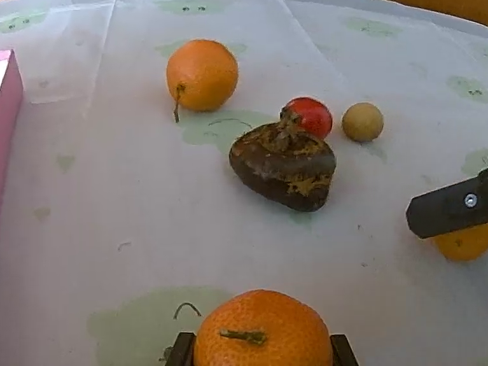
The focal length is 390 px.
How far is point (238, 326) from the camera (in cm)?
10.1
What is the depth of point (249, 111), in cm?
22.7
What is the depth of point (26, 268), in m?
0.139
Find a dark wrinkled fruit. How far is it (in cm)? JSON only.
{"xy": [283, 167], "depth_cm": 16.5}
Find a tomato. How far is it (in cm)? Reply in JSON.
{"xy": [310, 116], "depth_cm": 20.2}
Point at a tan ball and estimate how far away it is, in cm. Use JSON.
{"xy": [362, 122], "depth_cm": 21.7}
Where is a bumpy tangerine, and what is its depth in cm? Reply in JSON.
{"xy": [262, 358], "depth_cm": 9.4}
